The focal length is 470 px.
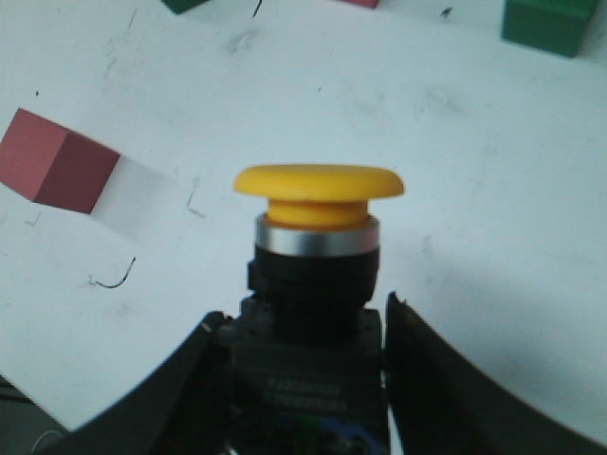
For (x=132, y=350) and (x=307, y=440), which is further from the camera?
(x=132, y=350)

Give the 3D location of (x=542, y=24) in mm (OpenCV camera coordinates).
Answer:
(146, -116, 284)

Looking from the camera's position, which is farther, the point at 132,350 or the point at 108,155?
the point at 108,155

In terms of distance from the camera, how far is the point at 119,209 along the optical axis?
399 mm

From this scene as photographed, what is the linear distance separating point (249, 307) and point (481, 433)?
6.0 centimetres

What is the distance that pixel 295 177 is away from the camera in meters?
0.091

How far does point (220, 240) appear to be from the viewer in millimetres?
363

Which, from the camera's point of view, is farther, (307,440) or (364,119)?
(364,119)

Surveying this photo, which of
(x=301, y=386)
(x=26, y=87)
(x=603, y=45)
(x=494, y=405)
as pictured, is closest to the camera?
(x=494, y=405)

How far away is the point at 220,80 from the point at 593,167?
0.278m

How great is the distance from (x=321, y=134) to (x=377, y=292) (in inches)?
4.88

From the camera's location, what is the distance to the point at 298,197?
90 millimetres

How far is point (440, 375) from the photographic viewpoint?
0.080 metres

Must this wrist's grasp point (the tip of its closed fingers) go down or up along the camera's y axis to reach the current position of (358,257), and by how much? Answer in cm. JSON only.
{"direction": "up", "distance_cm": 2.4}

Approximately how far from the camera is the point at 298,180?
0.091m

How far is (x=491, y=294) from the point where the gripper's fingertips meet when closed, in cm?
21.5

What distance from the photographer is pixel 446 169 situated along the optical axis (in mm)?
317

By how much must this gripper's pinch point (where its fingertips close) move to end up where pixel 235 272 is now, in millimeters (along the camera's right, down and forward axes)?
(-52, 11, 238)

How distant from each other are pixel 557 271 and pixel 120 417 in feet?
0.926

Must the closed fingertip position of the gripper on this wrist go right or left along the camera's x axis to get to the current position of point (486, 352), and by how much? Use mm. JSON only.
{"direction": "right", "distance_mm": 112}

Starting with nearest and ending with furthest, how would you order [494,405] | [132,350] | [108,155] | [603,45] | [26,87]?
[494,405]
[603,45]
[132,350]
[108,155]
[26,87]

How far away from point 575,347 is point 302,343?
247 millimetres

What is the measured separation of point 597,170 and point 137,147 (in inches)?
13.56

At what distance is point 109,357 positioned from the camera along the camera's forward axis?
37.7 centimetres

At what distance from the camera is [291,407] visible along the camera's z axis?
96 mm

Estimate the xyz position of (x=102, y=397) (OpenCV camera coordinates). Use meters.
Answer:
(-0.156, 0.143, 0.373)

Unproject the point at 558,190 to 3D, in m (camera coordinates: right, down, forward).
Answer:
(0.160, -0.017, 0.293)
